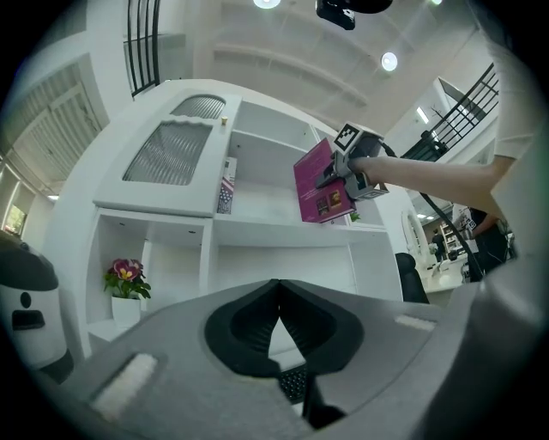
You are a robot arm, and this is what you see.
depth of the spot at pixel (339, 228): 14.7 inches
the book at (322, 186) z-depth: 13.0 inches
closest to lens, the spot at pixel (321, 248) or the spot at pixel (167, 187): the spot at pixel (167, 187)
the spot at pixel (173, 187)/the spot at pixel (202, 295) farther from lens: the spot at pixel (173, 187)
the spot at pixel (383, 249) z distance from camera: 19.2 inches
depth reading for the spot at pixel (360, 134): 7.7 inches
